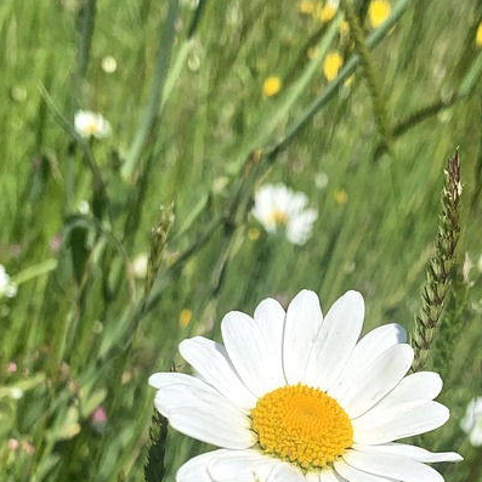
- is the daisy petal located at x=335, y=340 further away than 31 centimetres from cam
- No
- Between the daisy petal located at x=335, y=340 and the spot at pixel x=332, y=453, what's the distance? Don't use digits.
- Three centimetres
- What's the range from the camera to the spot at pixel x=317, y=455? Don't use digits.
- Sixteen centimetres
